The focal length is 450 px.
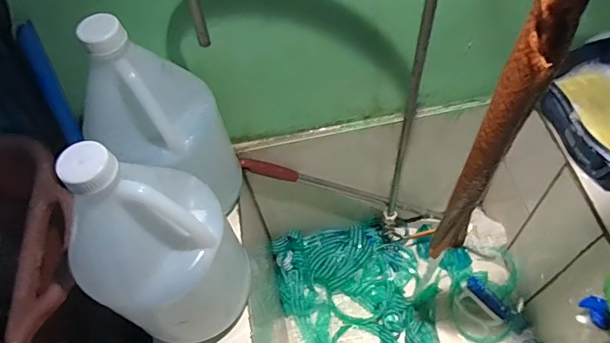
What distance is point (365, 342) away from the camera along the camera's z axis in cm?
89.2

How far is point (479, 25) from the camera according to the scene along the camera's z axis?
1.995 ft

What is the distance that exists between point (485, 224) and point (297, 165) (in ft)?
1.361

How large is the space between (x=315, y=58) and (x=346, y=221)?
1.491 feet

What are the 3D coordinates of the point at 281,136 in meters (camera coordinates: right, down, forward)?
(-0.035, -0.053, 0.728)

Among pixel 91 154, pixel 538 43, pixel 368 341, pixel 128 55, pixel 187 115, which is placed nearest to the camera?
pixel 538 43

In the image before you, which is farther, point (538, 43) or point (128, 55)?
point (128, 55)

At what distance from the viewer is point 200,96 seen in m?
0.543

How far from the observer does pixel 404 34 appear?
59.0 cm

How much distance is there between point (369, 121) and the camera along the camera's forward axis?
2.417ft

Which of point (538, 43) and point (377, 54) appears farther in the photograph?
point (377, 54)

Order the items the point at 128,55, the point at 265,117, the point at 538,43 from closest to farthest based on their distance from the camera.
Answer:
the point at 538,43 < the point at 128,55 < the point at 265,117

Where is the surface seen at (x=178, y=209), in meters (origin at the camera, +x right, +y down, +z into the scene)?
(-0.110, 0.034, 0.402)

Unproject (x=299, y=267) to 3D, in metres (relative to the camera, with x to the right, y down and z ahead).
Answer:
(-0.010, 0.198, 0.926)

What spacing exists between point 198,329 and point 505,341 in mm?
631

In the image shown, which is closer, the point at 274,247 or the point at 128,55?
the point at 128,55

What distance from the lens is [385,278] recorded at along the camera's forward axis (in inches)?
36.91

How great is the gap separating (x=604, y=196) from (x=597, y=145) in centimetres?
9.0

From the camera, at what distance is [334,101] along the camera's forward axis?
70.2 cm

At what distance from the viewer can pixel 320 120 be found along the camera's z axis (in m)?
0.721

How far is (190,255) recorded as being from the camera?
42.5 cm

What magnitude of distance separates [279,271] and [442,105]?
0.474 meters

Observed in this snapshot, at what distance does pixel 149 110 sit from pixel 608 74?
26.06 inches
